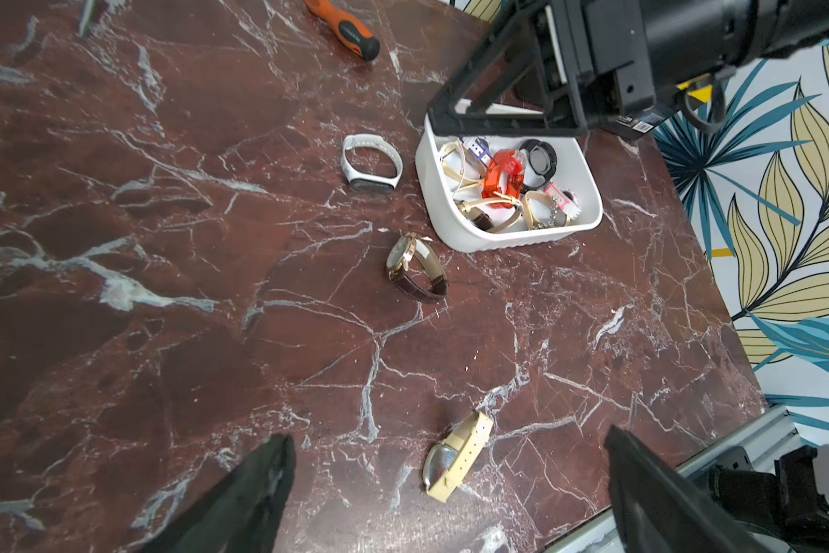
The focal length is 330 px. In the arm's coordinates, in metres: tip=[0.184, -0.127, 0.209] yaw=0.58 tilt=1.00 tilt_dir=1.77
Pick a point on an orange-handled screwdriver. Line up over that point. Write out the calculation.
Orange-handled screwdriver: pixel (343, 25)
Where the gripper would land: (322, 428)
Offset right in the picture ≈ -0.043 m, after correcting for the viewing angle (in raw pixels, the point is right of the landing spot)
Offset up in the picture ≈ 0.401 m
Picture right, in the arm's axes = (cos(yaw), sin(yaw)) = (cos(0.58), sin(0.58)) = (0.836, 0.548)
Picture up, in the arm's axes = (-sin(yaw), cos(yaw)) = (-0.548, 0.836)
Move = offset right × picture right + offset up × picture up = -0.043 × (0.836, 0.548) + 0.401 × (-0.548, 0.836) = (-0.256, 0.312) m
New position = tip + move = (0.184, -0.127) + (-0.256, 0.312) = (-0.072, 0.185) m
Length of the move = √((-0.256)² + 0.312²) = 0.404 m
Lined up to begin with (within 0.02 m)? 0.404 ≥ 0.02, so no
